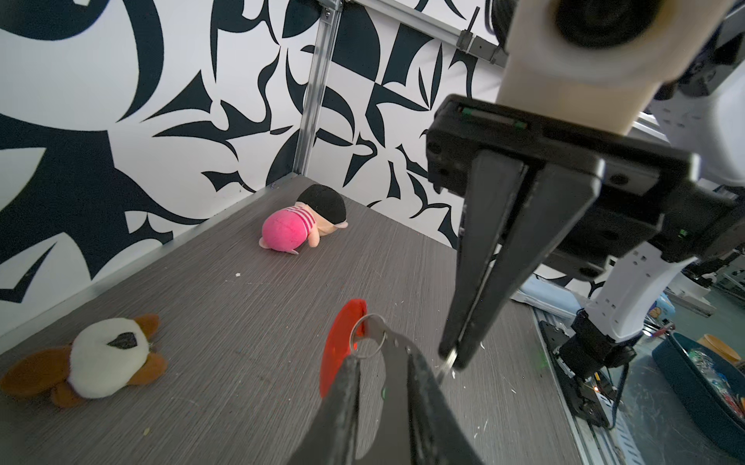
Query: Which is horizontally closer to the left edge of the image, the brown-and-white plush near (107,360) or the pink plush doll?
Result: the brown-and-white plush
Query: A gripper starting at the camera moves straight at a fixed speed. Which of the brown-and-white plush or the pink plush doll takes less time to reach?
Result: the brown-and-white plush
Query: If the image is revealed gradually from the bottom up, which of the pink plush doll or the brown-and-white plush appears last?
Result: the pink plush doll
Query: In this frame rotated by 180 degrees, is the pink plush doll to the right or left of the brown-and-white plush?
Result: left
Query: If someone viewed this photo upside down, would the brown-and-white plush look higher than the pink plush doll to them?
Result: yes
